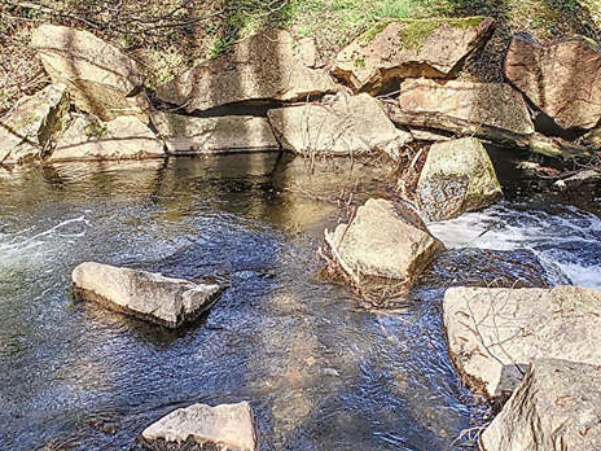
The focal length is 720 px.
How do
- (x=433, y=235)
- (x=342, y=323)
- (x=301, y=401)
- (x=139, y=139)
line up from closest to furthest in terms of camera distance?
(x=301, y=401) → (x=342, y=323) → (x=433, y=235) → (x=139, y=139)

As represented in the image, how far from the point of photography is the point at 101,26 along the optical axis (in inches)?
172

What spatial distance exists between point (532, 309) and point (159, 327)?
103 inches

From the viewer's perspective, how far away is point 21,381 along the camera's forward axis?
4.57 m

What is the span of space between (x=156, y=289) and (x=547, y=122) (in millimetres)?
6706

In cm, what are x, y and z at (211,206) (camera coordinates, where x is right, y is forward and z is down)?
(-101, 828, -21)

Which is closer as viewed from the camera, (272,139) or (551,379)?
(551,379)

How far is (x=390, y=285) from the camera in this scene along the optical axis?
5806 mm

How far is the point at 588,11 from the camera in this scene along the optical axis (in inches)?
464

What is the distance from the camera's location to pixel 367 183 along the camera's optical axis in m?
8.98

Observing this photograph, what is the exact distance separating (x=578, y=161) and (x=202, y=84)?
539 cm

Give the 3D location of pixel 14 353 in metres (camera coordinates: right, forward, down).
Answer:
(-1.95, 4.93, 0.88)

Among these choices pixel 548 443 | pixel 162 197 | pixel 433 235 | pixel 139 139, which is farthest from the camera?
pixel 139 139

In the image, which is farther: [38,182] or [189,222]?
[38,182]

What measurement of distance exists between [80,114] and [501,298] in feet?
26.4

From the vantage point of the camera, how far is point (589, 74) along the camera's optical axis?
31.6 feet

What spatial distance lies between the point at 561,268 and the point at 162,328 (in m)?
3.48

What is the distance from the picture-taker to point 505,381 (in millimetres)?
4080

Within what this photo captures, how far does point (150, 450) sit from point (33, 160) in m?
7.42

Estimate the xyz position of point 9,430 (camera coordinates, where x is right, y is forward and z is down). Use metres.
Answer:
(-1.64, 4.04, 1.16)

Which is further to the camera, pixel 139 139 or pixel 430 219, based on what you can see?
pixel 139 139

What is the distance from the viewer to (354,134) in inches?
412

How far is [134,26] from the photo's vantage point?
5.41 metres
